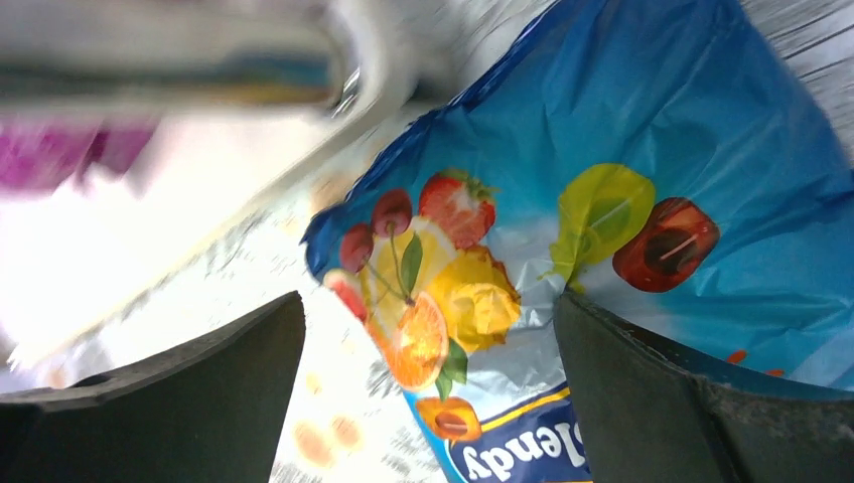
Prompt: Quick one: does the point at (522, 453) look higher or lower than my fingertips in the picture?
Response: lower

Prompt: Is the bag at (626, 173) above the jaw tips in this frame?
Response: yes

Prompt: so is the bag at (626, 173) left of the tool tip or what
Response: no

